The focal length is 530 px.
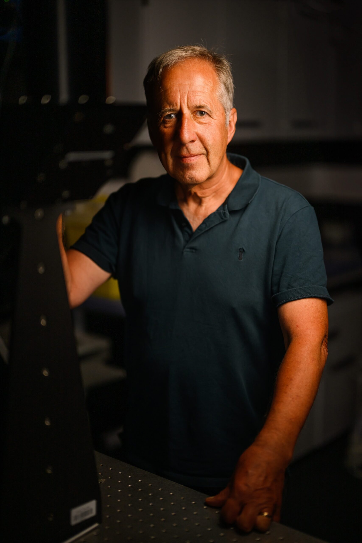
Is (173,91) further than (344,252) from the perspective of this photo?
No

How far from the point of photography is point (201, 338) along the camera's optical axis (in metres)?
1.03

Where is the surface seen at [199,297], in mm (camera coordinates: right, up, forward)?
(36, -51, 1033)

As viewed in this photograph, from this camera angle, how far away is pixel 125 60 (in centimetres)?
174

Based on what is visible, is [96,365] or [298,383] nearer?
[298,383]

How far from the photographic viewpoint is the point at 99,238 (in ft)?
3.76

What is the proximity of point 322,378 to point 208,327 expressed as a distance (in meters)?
1.43

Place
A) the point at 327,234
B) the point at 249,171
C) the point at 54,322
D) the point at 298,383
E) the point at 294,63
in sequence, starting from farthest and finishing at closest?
1. the point at 327,234
2. the point at 294,63
3. the point at 249,171
4. the point at 298,383
5. the point at 54,322

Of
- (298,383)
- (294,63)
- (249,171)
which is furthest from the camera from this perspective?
(294,63)

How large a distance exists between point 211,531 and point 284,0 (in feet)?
7.34

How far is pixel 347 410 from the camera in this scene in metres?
2.48

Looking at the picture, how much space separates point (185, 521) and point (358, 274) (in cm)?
193

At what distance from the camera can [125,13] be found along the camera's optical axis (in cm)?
170

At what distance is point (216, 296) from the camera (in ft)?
3.33

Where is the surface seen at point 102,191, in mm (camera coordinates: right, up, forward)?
(-281, 287, 1905)

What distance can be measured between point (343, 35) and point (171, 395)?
7.29 feet

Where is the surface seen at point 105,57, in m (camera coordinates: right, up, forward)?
(-0.19, 0.56, 1.38)

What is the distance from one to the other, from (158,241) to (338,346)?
1540mm

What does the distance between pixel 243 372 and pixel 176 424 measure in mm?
181

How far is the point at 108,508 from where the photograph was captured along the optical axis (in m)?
0.72

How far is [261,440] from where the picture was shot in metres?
0.78

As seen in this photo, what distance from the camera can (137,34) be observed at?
173 centimetres

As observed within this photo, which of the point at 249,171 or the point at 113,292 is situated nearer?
the point at 249,171
